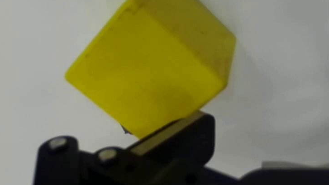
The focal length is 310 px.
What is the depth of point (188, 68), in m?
0.121
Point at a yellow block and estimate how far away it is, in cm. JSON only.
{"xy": [146, 61], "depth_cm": 12.2}
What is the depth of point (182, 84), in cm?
12.5
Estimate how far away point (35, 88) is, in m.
0.196
